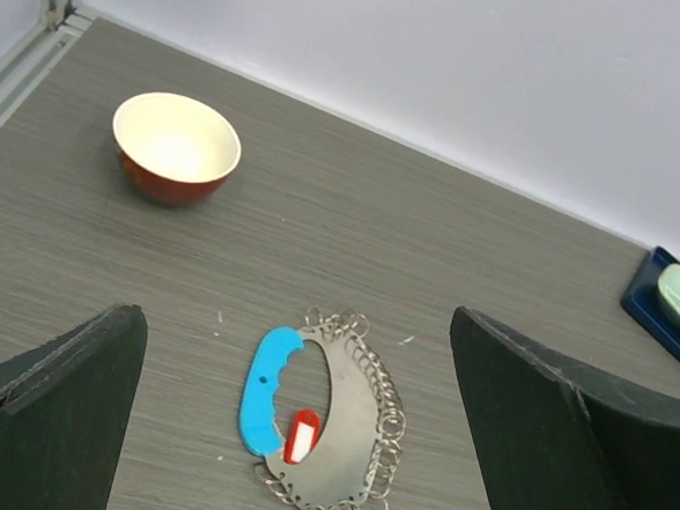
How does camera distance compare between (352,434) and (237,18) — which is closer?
(352,434)

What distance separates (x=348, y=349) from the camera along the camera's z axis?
1.591 ft

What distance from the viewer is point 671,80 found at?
69.1 cm

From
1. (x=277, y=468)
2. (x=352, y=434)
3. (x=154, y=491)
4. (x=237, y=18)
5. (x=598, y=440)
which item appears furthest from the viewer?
(x=237, y=18)

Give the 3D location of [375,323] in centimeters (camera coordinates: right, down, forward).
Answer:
(3.3, 6.7, 51.8)

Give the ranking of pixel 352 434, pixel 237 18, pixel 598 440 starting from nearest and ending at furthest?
pixel 598 440 < pixel 352 434 < pixel 237 18

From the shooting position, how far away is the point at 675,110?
0.720 metres

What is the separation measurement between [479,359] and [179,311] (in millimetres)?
346

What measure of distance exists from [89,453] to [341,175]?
55.2 cm

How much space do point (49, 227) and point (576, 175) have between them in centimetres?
70.9

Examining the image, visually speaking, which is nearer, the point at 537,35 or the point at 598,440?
the point at 598,440

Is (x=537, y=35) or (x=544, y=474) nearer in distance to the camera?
(x=544, y=474)

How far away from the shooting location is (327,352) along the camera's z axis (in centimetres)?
47.3

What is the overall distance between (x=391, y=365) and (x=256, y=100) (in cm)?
36.9

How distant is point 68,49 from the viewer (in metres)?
0.569

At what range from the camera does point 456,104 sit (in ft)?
2.401

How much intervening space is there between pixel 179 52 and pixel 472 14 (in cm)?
36.2

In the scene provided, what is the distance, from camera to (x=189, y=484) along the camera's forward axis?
1.170ft

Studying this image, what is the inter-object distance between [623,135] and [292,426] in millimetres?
625

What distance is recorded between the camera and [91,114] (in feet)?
1.713

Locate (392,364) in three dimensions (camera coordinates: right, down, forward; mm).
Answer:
(48, 102, 498)

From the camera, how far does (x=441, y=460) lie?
45.7cm

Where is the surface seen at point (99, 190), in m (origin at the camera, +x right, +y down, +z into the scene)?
(-0.219, -0.059, 0.470)
